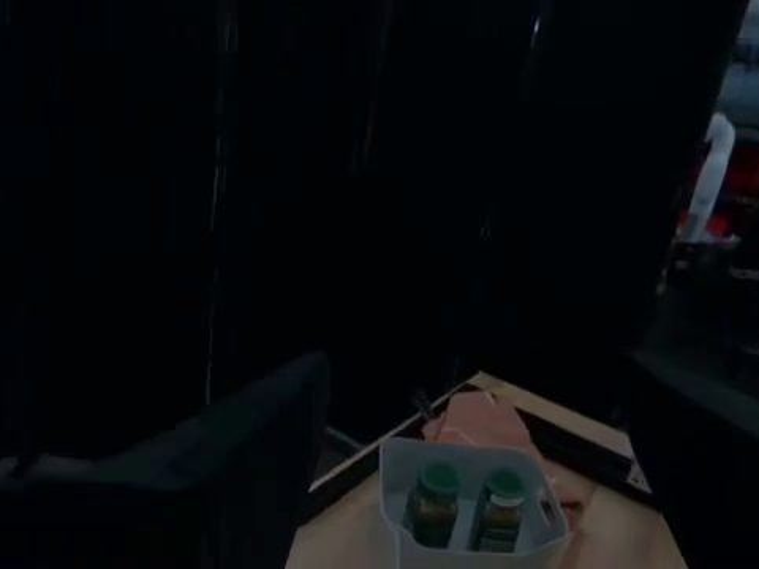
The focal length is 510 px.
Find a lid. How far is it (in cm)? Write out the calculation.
Pixel: (437, 476)
Edge pixels: (418, 479), (457, 479)
Size in pixels = 457 − 418 = 39 px
Physical size ≈ 4.0 cm
Distance = focal length × physical size ÷ size in pixels = 510 × 4.0 ÷ 39 = 52.3 cm
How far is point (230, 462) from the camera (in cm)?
6.2
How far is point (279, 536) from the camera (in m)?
0.08
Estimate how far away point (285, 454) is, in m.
0.08
